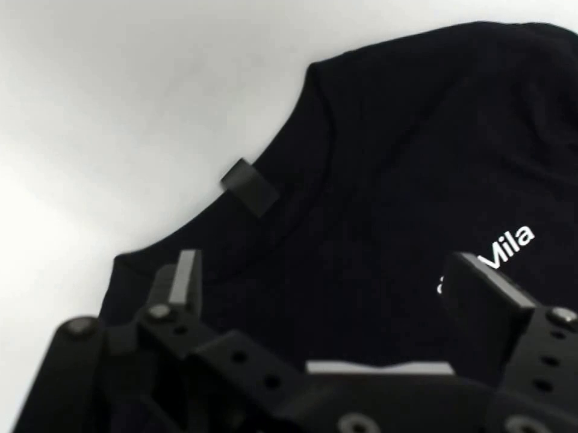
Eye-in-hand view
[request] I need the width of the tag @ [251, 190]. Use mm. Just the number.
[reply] 23
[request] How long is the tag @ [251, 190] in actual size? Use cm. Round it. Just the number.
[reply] 4
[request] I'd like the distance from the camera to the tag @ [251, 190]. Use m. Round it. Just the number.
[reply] 0.31
